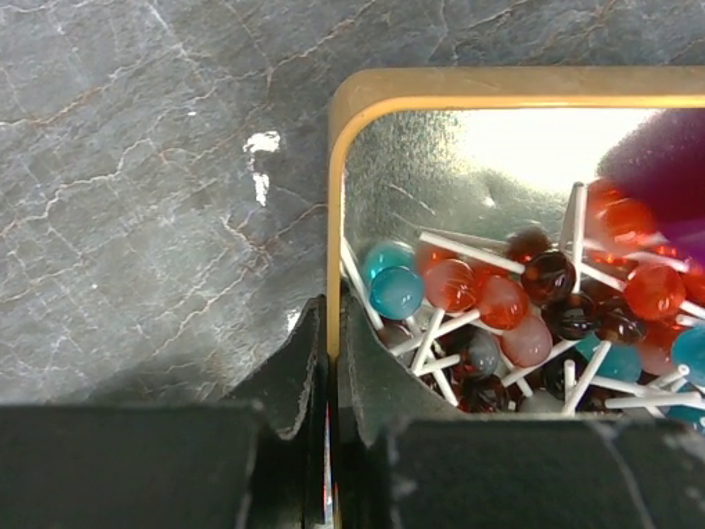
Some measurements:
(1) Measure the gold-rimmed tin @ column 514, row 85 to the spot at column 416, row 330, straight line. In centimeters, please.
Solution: 7.8
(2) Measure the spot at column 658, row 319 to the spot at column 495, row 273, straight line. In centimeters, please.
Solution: 5.1
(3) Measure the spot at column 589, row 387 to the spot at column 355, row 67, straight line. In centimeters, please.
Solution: 12.2
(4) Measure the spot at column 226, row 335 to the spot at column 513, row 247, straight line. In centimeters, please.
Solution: 9.9
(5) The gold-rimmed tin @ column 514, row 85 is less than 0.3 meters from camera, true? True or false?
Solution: true
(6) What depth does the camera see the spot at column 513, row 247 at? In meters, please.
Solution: 0.173
